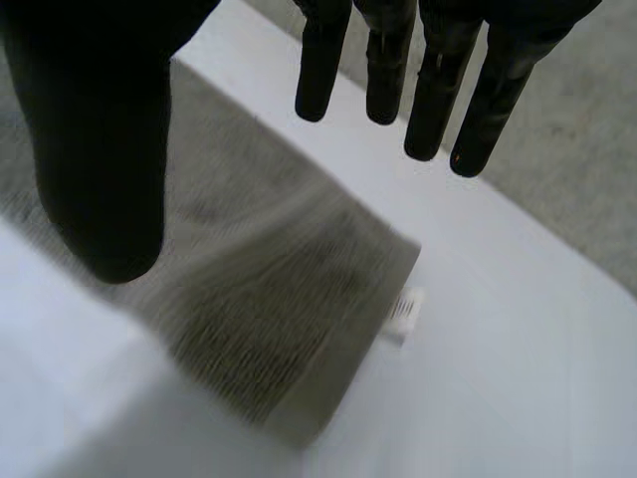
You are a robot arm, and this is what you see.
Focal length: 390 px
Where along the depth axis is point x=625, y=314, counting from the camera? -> 0.49m
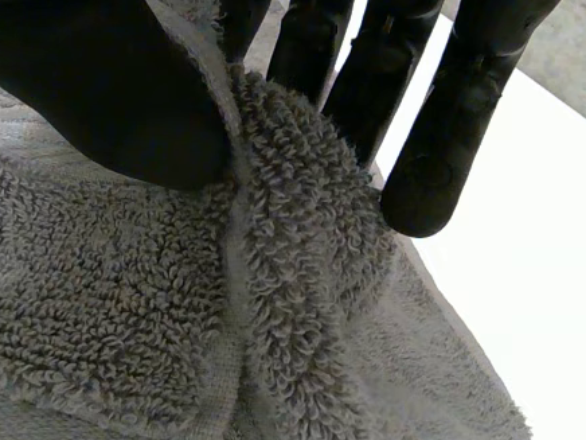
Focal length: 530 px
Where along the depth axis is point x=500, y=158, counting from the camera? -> 0.52m
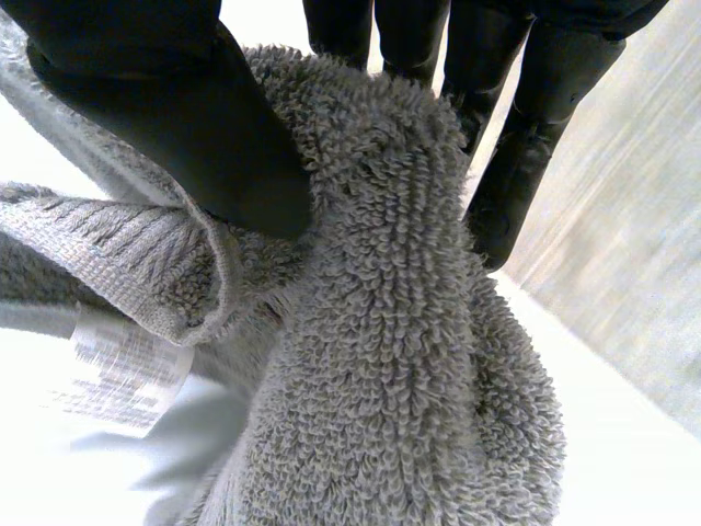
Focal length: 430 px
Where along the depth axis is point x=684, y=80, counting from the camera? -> 0.50m
